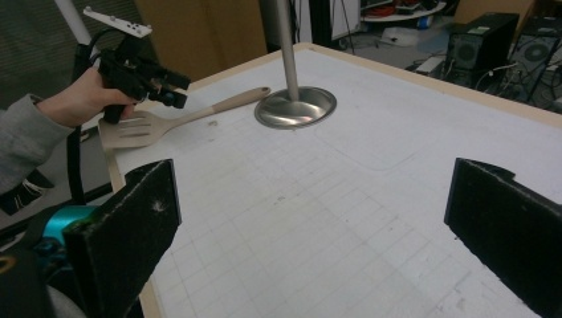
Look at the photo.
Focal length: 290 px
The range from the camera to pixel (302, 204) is 33.6 centimeters.
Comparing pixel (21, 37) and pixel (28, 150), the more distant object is pixel (21, 37).
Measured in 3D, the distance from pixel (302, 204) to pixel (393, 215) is 9.8 centimeters.
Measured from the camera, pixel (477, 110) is 42.4 centimeters away.
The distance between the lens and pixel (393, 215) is 30.4 centimeters.
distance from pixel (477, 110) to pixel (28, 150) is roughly 63.9 centimeters
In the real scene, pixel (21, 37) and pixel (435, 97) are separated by 293.5 centimeters, point to point.
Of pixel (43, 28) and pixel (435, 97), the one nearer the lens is pixel (435, 97).
